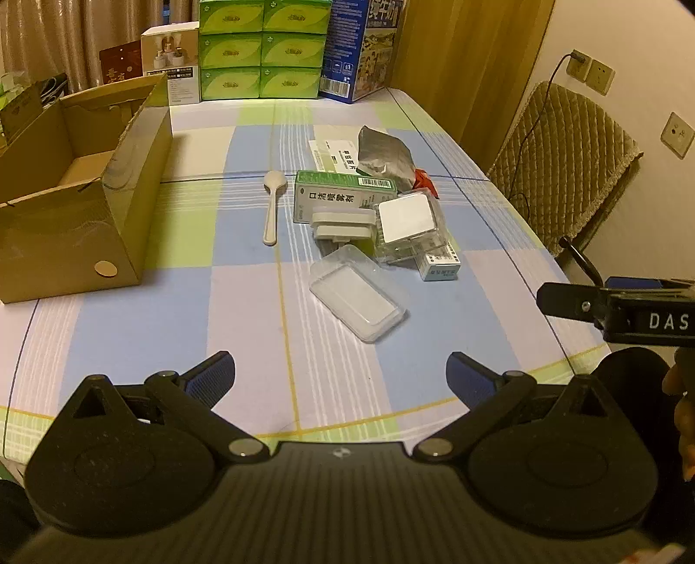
does pixel x=172, y=383 sit closer to the lens than the cardboard box at x=78, y=217 does Answer: Yes
Work out how far the cardboard box at x=78, y=217 is from pixel x=251, y=313. Measure in inches. Answer: 7.2
Is it the boxes at x=325, y=196 or pixel x=501, y=138 that's farther from the camera? Answer: pixel x=501, y=138
Which is closer to the camera if you compare pixel x=307, y=404 and pixel x=221, y=255? Answer: pixel x=307, y=404
Taking depth into account, what's the distance between pixel x=263, y=382 and the boxes at x=325, y=196? Measure in inches. Answer: 8.3
